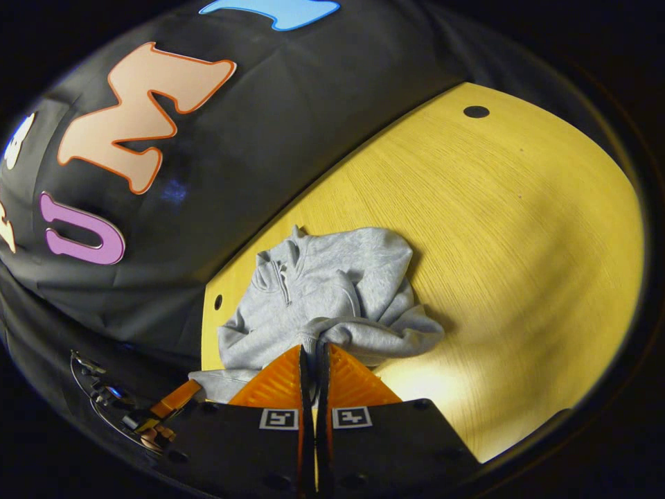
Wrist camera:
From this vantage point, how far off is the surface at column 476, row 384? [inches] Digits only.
6.1
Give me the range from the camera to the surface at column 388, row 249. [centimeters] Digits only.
27.3
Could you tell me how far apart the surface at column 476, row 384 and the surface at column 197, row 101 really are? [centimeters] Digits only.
58.8
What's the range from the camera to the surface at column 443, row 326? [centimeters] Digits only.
21.9
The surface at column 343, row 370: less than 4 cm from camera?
no
